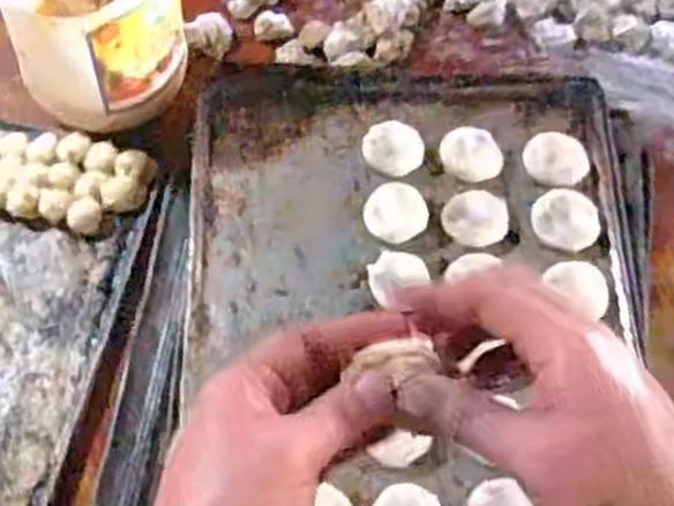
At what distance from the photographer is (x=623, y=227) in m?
0.694

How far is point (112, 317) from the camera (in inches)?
26.21

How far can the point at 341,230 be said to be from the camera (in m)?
0.671

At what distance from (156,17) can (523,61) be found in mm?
340

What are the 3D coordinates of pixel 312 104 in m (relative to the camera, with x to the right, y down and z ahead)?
(-0.022, -0.123, 0.713)

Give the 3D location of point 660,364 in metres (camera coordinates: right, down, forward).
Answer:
(0.243, 0.084, 0.697)

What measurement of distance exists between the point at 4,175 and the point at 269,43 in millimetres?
273

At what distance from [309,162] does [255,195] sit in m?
0.054

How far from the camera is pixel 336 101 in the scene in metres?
0.717

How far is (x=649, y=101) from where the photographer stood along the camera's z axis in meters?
0.803

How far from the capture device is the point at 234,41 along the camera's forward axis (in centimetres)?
79.2

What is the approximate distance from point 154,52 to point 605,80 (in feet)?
1.339

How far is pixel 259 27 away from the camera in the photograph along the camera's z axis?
80.3cm

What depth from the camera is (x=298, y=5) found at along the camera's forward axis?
836 mm

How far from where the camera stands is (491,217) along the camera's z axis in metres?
0.673

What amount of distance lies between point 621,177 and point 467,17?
0.216 meters

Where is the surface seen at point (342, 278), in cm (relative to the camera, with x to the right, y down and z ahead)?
(0.2, 1.9, 65.3)

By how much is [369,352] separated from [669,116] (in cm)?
51.5
